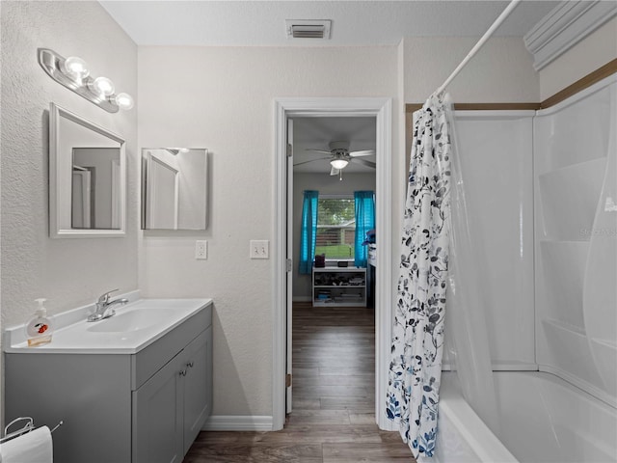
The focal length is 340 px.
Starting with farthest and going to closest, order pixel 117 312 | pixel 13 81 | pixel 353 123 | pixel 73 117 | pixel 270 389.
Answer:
1. pixel 353 123
2. pixel 270 389
3. pixel 117 312
4. pixel 73 117
5. pixel 13 81

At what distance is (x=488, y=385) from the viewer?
64.2 inches

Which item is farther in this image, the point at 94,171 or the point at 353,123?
the point at 353,123

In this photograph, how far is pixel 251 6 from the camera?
1865mm

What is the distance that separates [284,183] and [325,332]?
2.66 meters

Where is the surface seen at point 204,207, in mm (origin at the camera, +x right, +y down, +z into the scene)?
(-663, -151, 2203)

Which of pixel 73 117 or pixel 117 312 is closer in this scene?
pixel 73 117

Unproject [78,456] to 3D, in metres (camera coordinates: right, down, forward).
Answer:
(-0.86, 0.84, 1.29)

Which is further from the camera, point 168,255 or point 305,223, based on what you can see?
point 305,223

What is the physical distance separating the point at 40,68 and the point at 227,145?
0.99 metres

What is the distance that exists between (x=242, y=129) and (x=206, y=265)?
2.99 ft

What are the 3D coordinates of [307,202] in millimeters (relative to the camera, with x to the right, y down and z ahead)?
(-27, -539, 6316)

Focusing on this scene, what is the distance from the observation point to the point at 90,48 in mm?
1790

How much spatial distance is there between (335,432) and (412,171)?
1669 millimetres

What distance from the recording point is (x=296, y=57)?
2230 mm

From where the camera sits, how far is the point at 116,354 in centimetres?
129

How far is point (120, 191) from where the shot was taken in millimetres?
2002

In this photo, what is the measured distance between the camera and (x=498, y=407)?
1.74 m

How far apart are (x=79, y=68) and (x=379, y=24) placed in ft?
5.23

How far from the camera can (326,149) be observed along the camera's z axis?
15.5 feet

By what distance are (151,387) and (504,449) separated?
1345 millimetres

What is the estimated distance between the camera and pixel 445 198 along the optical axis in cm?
159

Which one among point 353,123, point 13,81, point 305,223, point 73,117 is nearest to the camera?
point 13,81
